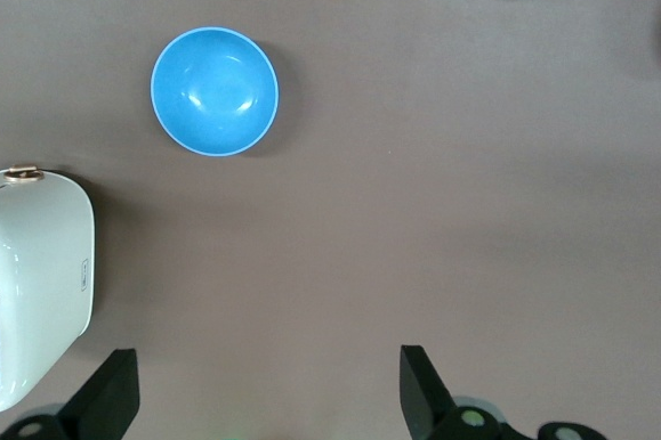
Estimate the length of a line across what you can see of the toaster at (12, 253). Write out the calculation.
Physical size ≈ 25.4 cm
Opposite edges: (12, 166), (12, 405)
Size in the image = 405 - 166 = 239 px
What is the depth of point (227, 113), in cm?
51.1
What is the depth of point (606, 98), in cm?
52.1
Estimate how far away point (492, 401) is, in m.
0.63
